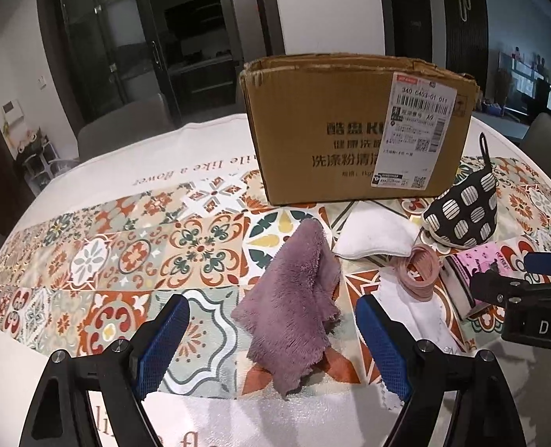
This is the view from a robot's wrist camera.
Where in the image can you see the fluffy purple cloth? (295,303)
What's the camera depth reading for the box near (353,131), in cm? Roughly is fine. Say it as you would aloud. twenty centimetres
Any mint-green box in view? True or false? false
